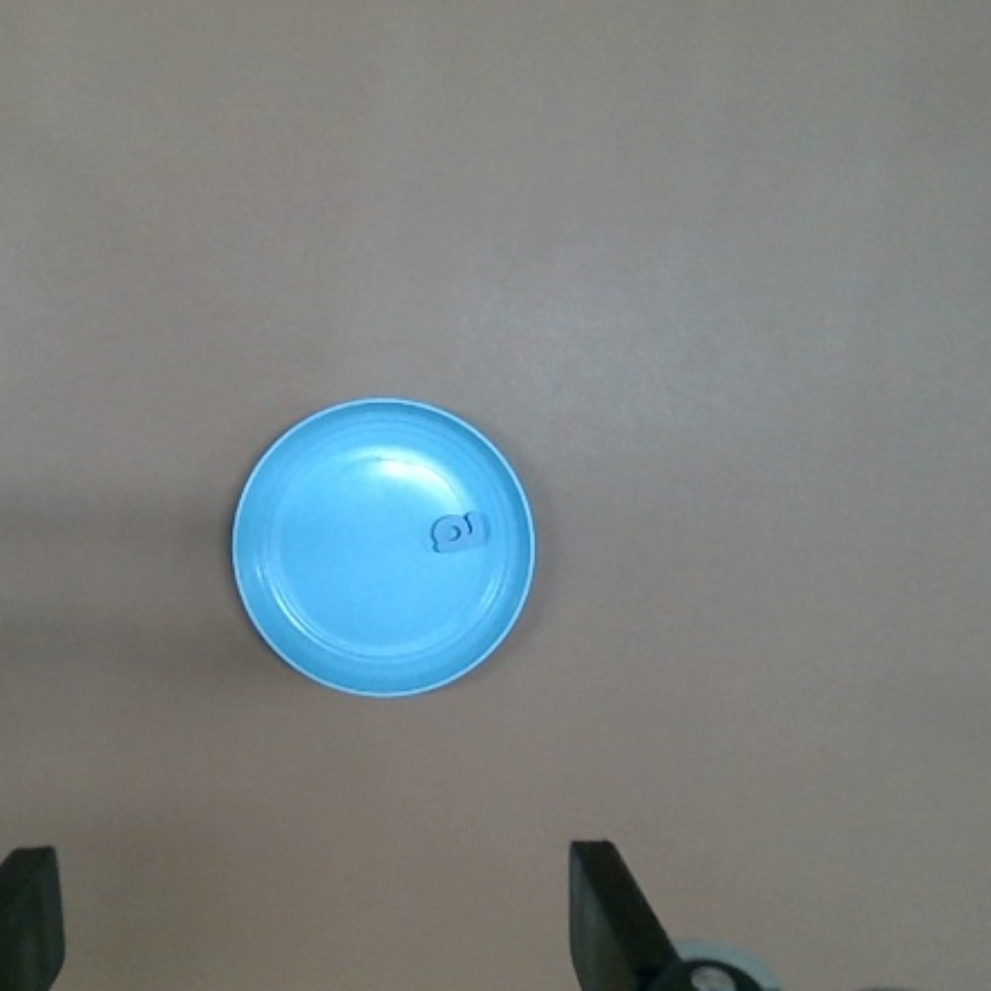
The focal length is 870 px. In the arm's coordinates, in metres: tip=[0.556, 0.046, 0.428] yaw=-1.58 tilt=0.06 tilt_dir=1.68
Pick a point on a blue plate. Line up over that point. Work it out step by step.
Blue plate: at (381, 520)
Spot straight below the gripper: (390, 551)
Gap right in the image ≈ -0.006 m
Gap up in the image ≈ 0.022 m
Image right, in the arm's axes = (cos(yaw), sin(yaw)) = (cos(-1.58), sin(-1.58)) = (-0.009, -1.000)
Image up, in the arm's axes = (-sin(yaw), cos(yaw)) = (1.000, -0.009)
Move = gap right * image right + gap up * image up = -0.006 * (-0.009, -1.000) + 0.022 * (1.000, -0.009) = (0.022, 0.006) m
Target = tip + move = (0.556, 0.046) + (0.022, 0.006) = (0.578, 0.052) m
Length of the move = sqrt(0.022^2 + 0.006^2) = 0.023 m
Lined up to begin with (within 0.02 m)? 0.023 >= 0.02, so no
